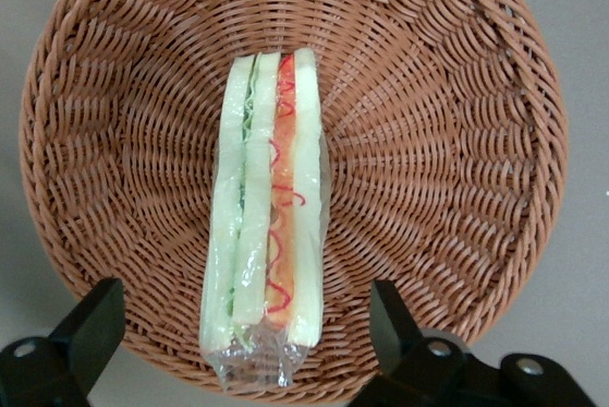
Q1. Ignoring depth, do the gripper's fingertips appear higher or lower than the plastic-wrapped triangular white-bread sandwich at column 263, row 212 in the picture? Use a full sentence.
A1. The gripper's fingertips are lower in the picture.

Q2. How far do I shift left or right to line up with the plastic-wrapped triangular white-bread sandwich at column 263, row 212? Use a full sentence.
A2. To line the gripper up with the plastic-wrapped triangular white-bread sandwich at column 263, row 212, it needs to move 0.4 cm right.

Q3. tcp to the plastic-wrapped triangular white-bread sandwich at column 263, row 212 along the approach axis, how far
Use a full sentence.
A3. The approach-axis offset between the TCP and the plastic-wrapped triangular white-bread sandwich at column 263, row 212 is 2.8 cm.

